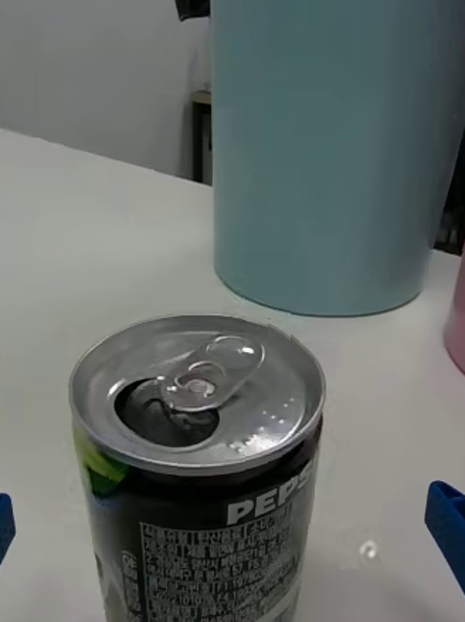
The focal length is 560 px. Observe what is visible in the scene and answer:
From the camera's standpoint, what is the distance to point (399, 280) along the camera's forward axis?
347 millimetres

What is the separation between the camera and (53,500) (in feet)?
0.698

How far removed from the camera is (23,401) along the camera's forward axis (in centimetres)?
26.7

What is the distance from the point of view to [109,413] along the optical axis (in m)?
0.106

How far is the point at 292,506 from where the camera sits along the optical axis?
10.8cm

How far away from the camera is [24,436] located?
24.4 centimetres

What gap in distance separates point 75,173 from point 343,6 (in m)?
0.401

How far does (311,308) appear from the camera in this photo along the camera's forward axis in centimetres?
34.5

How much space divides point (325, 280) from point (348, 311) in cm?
2.6

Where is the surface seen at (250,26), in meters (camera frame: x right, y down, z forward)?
(0.009, -0.143, 0.288)

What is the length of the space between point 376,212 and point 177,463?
9.86 inches

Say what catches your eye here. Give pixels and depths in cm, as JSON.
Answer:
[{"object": "light blue bin", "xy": [336, 102], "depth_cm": 28.5}, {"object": "can", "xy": [202, 527], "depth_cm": 9.9}]

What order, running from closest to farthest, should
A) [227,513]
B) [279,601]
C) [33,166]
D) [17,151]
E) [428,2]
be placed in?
[227,513] < [279,601] < [428,2] < [33,166] < [17,151]

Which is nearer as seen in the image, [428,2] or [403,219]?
[428,2]

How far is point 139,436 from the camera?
10.2 cm

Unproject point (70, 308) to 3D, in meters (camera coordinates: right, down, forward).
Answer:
(-0.101, -0.001, 0.346)

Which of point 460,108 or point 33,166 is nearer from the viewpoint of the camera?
point 460,108
